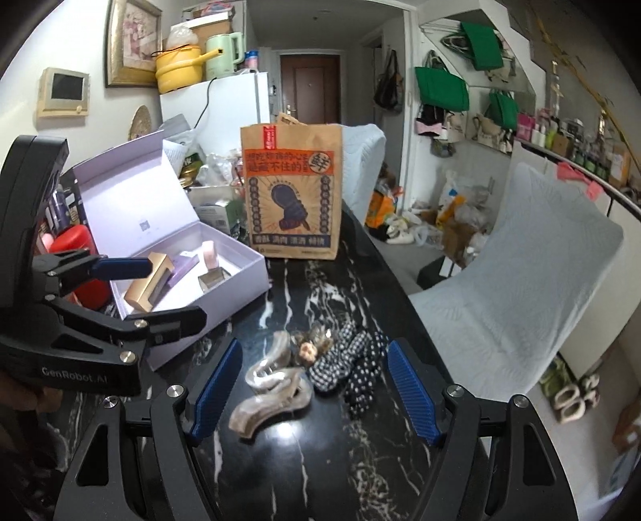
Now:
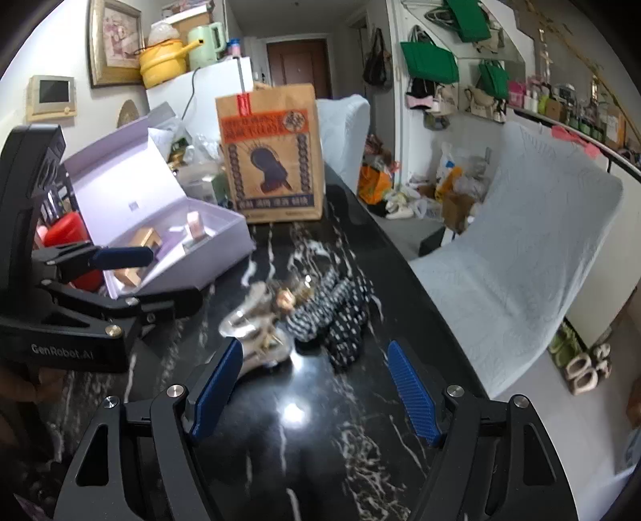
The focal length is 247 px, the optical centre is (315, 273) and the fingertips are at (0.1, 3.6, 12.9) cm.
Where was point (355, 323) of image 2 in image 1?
[371, 376]
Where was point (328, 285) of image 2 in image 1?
[346, 337]
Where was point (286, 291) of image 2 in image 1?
[309, 343]
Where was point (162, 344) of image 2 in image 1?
[178, 377]
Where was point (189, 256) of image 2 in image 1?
[207, 295]
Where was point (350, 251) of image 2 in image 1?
[365, 299]
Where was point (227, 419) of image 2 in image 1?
[252, 458]
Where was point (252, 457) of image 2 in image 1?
[276, 493]
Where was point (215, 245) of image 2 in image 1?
[233, 284]
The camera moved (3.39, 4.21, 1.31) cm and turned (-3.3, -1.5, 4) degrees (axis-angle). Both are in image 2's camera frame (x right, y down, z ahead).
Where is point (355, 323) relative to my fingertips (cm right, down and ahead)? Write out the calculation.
Same point in image 1: (371, 376)
Lens distortion: too large to triangulate
Depth ~ 22.7 cm
Right of the camera ~ 3.8 cm
Down from the camera ~ 4.7 cm
From the fingertips = (right, down, depth) - fingertips = (3.8, 4.7, 22.7) - (0.1, 3.6, 12.9) = (3.7, 1.1, 9.8) cm
Between the fingers? no
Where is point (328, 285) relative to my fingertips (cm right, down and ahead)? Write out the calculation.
Same point in image 1: (346, 337)
Lens distortion: small
Without the rotation = (346, 337) rotated by (3.3, 1.5, -4) degrees = (356, 320)
Shift in y = 320 - 285 = 35 px
Pixels from centre = 320 - 273 = 47 px
Depth = (focal length * move down - pixels from centre * move ahead) / shift = (247 * 4.21 - 47 * 1.31) / 35 = (1039.87 - 61.57) / 35 = 978.3 / 35 = 28.0 cm
Right of the camera = (x - centre x) * depth / focal length = (328 - 315) * 28.0 / 247 = 1.5 cm
Down from the camera = (y - centre y) * depth / focal length = (285 - 273) * 28.0 / 247 = 1.4 cm
From the fingertips = (right, down, depth) - fingertips = (1.5, 1.4, 28.0) - (0.1, 3.6, 12.9) = (1.4, -2.2, 15.1) cm
Between the fingers? no
